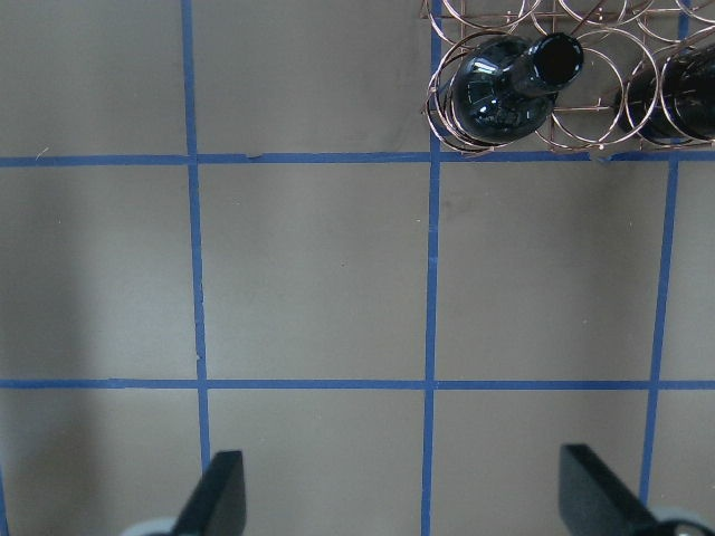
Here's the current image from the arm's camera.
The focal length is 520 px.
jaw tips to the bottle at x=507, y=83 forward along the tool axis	0.17 m.
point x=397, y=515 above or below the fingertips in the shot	Below.
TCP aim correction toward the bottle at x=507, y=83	0.08 m to the right / 0.16 m up.
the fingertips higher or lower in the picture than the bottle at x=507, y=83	Lower.
